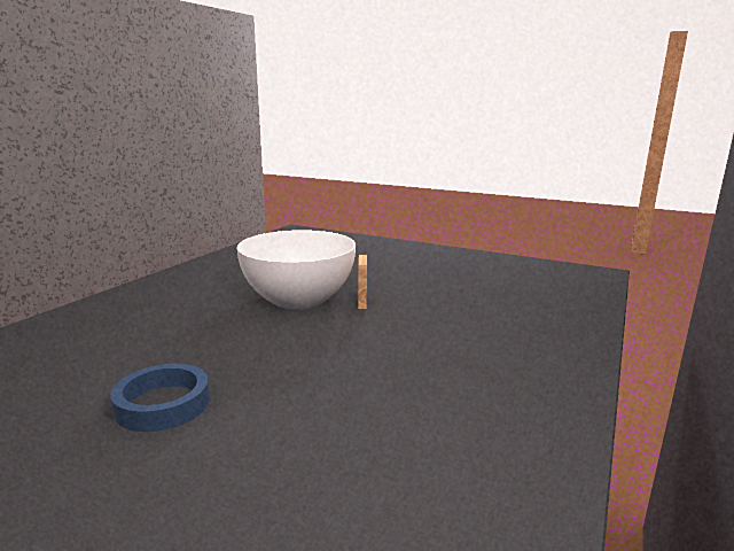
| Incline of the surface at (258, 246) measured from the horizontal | 83° |
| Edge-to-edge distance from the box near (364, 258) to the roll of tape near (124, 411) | 11.7 inches |
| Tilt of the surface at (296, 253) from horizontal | 70° |
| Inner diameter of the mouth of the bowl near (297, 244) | 7.2 inches |
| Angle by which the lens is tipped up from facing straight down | 71° |
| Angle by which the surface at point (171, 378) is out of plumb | 0° |
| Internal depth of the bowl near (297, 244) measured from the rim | 3.5 inches |
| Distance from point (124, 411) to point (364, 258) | 16.9 inches |
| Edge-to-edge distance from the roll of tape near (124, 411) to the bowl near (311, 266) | 7.8 inches |
